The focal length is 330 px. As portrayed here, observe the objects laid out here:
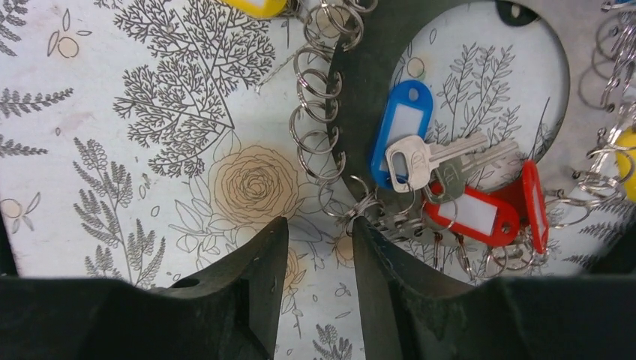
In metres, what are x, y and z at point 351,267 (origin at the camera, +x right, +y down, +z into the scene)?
(0.015, 0.043, 0.166)

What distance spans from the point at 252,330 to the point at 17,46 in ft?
0.454

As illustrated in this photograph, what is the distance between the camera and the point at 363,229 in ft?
0.404

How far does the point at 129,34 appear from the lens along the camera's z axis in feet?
0.409

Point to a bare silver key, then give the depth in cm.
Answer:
(427, 156), 14.6 cm

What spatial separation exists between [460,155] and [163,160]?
0.134m

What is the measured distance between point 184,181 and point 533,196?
157mm

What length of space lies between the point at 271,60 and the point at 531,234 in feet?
0.479

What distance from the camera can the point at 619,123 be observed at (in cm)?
16.1

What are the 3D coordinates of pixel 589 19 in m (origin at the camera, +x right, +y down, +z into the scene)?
(0.121, -0.074, 0.145)

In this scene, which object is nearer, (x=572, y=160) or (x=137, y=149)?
(x=137, y=149)

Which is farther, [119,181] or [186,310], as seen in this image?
[119,181]

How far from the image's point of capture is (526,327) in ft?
0.101

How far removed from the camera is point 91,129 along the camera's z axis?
5.21 inches

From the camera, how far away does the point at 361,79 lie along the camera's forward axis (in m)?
0.137

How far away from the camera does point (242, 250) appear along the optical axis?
0.102m

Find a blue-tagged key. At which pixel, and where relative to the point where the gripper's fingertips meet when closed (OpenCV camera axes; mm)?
[402, 124], offset (37, -44, -7)

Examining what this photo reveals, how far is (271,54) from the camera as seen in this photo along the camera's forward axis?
0.133m

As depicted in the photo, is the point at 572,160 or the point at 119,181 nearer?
the point at 119,181
